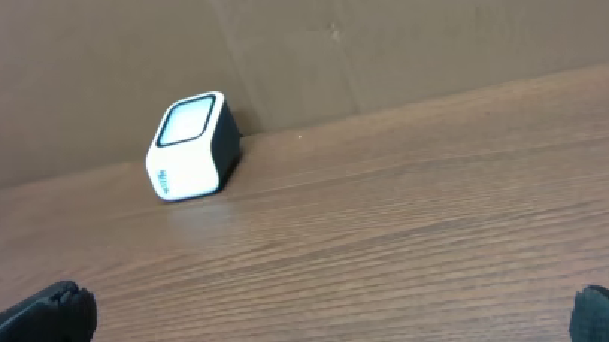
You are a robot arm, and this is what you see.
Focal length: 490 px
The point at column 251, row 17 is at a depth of 621 mm.
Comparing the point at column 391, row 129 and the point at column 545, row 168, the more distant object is the point at column 391, row 129.
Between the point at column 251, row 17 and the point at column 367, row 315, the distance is 423 mm.
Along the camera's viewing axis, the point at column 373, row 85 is 627 mm out.
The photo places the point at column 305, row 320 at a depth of 364 mm.
